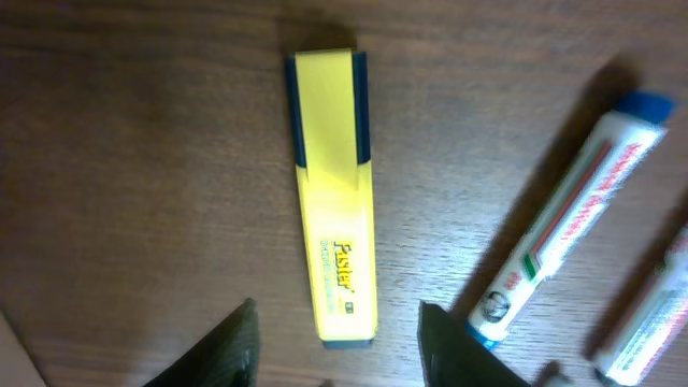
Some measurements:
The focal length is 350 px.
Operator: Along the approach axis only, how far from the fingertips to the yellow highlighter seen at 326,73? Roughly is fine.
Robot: Still 0.03 m.
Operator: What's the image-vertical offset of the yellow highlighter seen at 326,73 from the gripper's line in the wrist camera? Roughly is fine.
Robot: Roughly 0.06 m up.
